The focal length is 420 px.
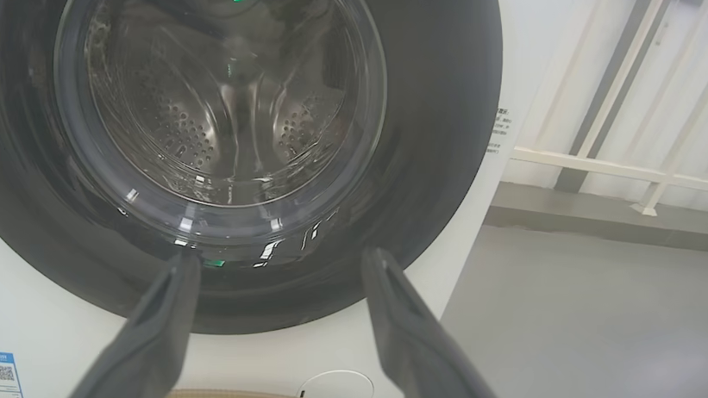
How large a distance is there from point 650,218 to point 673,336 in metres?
0.643

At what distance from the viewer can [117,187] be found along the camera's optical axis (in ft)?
1.315

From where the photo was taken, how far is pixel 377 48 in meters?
0.384

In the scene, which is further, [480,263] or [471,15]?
[480,263]

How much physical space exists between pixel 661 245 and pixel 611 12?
82.5cm

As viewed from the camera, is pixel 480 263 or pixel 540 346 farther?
pixel 480 263

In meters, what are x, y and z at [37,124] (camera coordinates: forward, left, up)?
(0.335, 0.275, 0.066)

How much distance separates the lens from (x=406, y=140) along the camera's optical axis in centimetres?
41.5

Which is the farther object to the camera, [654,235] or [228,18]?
[654,235]

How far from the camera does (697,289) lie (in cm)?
139.8

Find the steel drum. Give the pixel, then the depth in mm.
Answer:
[223,118], 430 mm

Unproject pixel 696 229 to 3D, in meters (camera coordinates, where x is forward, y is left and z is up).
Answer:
(1.607, -1.188, -0.109)

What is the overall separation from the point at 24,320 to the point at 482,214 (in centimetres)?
52.9

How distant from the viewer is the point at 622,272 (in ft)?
4.520

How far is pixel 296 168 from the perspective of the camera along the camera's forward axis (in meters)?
0.462

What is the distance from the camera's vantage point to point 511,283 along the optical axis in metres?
1.161

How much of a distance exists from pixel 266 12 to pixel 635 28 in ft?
4.937

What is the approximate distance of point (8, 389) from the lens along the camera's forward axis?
0.457 m
